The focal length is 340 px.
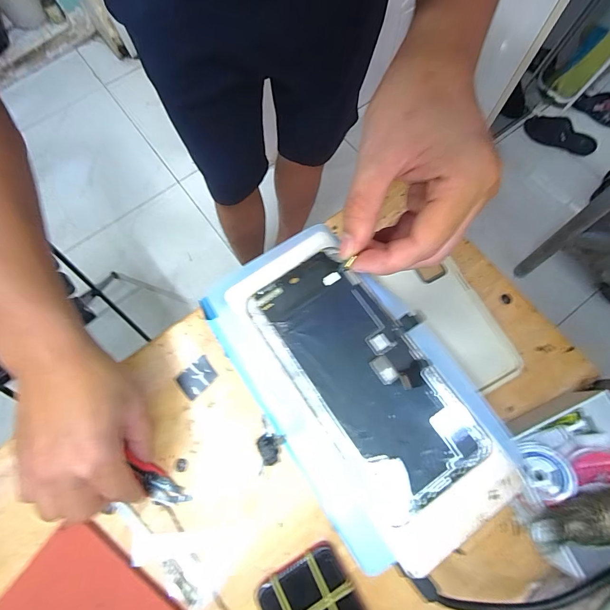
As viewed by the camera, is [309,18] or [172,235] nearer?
[309,18]

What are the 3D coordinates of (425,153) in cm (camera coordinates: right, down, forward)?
(6.3, -7.9, 17.6)

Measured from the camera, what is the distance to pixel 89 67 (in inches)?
53.60

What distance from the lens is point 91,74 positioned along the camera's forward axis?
1356 millimetres

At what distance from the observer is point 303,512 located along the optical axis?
0.978 ft

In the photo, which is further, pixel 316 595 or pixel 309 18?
pixel 309 18

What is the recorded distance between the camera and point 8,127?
0.863 ft

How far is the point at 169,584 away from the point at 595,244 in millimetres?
1159

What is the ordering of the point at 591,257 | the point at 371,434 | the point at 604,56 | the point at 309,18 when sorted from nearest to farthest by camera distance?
the point at 371,434 → the point at 309,18 → the point at 591,257 → the point at 604,56

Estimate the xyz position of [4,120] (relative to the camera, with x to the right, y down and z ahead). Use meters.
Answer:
(-0.231, -0.142, 0.261)

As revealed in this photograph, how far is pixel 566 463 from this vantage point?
0.28 m

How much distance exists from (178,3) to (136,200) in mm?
934

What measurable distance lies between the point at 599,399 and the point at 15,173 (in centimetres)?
50.3

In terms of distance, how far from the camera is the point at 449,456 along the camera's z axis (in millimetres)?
185

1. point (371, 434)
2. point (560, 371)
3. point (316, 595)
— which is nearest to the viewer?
point (371, 434)

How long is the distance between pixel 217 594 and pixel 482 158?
370 millimetres

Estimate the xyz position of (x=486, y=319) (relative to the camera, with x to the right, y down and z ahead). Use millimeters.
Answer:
(180, 15, 337)

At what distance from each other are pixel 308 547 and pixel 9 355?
275mm

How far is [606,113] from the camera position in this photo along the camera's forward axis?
1208 mm

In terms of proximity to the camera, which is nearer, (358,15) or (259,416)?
(259,416)

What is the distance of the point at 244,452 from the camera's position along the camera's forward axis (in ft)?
1.05

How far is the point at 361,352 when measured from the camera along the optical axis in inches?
8.05

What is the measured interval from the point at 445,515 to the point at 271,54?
57.9cm
